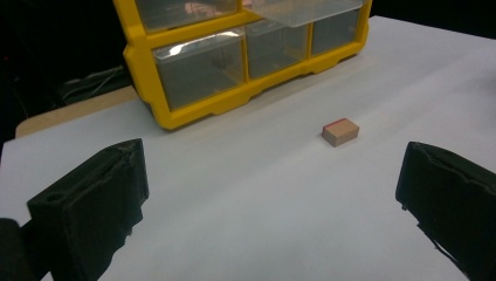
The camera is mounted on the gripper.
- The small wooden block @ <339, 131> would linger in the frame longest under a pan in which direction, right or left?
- Right.
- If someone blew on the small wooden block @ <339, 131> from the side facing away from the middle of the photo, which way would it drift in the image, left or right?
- Left.
